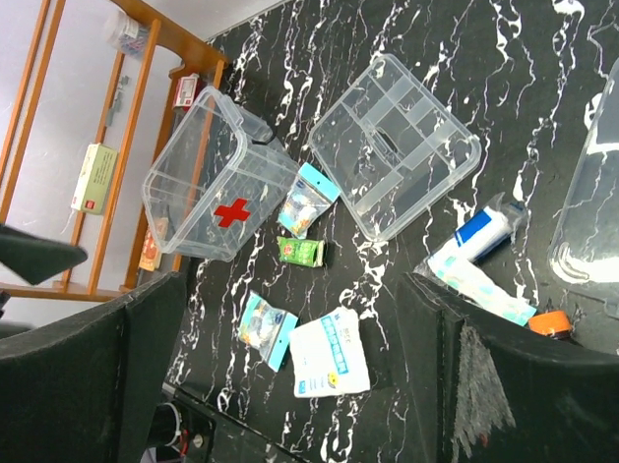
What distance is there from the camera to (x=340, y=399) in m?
0.453

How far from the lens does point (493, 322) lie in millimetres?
90

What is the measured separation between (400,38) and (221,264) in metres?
0.434

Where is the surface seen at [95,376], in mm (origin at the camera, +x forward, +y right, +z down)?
(82, -46, 31)

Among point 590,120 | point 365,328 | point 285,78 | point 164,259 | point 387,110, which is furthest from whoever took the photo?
point 164,259

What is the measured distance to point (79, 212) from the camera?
0.704m

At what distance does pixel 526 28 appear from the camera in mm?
401

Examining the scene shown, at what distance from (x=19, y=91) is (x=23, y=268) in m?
0.373

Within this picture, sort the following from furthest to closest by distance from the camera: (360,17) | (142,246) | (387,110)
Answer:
(142,246)
(360,17)
(387,110)

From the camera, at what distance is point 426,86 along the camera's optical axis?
0.466 metres

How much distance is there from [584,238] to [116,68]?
2.533ft

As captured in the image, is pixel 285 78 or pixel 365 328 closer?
pixel 365 328

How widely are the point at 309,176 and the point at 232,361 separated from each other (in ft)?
0.990

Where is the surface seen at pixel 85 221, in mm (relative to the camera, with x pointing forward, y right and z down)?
(705, -411, -18)

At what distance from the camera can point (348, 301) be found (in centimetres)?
47.4

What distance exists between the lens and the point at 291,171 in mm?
563

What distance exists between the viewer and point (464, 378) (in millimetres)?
85

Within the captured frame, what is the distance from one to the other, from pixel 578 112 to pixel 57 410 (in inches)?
17.09

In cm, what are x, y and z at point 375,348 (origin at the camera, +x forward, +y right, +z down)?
(43.9, 7.5, 13.3)

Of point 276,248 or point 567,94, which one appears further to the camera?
point 276,248

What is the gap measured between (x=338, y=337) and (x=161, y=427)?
34.8cm

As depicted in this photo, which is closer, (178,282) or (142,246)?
(178,282)

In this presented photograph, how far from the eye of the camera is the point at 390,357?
425mm
